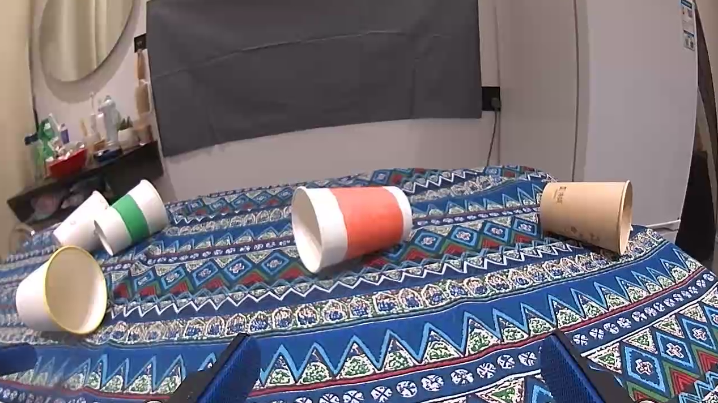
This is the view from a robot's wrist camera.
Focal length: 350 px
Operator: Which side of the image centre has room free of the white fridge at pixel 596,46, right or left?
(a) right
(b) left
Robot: b
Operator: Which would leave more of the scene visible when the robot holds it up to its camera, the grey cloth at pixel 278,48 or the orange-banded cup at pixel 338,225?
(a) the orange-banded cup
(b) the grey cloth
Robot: a
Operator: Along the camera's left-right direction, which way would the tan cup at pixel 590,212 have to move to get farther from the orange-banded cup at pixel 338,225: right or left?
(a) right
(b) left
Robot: a
